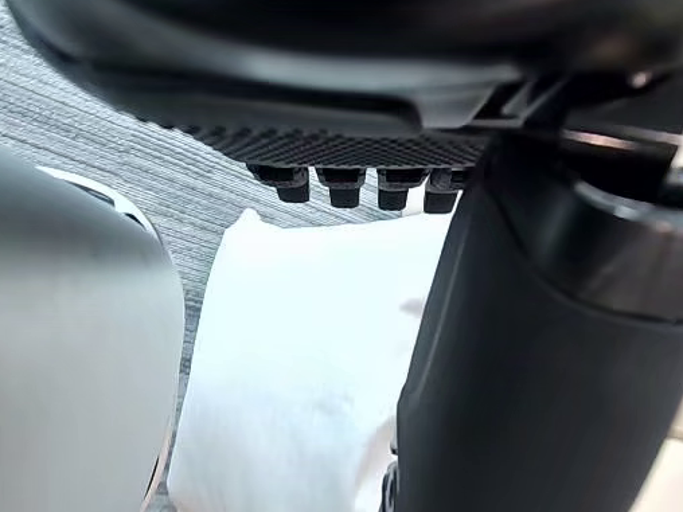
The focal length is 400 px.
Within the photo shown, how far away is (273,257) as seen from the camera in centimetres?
41.9

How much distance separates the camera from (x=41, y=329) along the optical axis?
0.121 metres

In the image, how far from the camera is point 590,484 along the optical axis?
0.172ft

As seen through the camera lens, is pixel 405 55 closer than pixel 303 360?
Yes

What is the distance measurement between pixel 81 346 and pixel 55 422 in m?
0.023

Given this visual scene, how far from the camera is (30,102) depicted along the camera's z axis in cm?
52.4

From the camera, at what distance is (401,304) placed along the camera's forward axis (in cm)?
29.3

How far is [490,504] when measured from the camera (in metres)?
0.060

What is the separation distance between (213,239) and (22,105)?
0.901 ft

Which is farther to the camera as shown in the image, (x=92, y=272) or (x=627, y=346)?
(x=92, y=272)

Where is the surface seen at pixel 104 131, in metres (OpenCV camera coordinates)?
(-0.311, -0.164, 0.551)

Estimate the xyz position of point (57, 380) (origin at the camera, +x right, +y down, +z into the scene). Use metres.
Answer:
(-0.084, 0.037, 0.126)

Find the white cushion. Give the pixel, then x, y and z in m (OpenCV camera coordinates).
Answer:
(289,380), at (-0.043, 0.105, 0.338)

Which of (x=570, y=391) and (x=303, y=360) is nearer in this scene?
(x=570, y=391)

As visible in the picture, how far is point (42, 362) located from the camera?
0.121 m

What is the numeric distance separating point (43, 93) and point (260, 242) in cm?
34.7

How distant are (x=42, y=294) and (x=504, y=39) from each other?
0.135 meters

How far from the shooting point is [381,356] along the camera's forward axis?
28.6 centimetres
